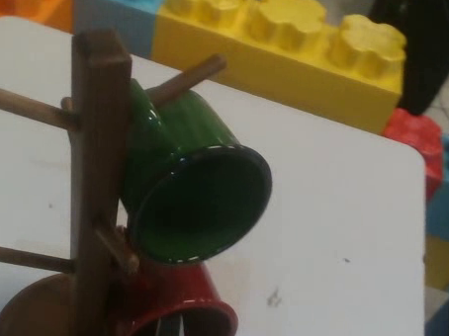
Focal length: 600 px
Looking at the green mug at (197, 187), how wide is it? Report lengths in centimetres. about 8.5 cm
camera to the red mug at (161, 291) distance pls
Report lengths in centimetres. about 41.4 cm
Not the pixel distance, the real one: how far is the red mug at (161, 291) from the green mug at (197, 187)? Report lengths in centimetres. about 8.0 cm
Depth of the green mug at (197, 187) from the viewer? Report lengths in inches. about 15.1 in
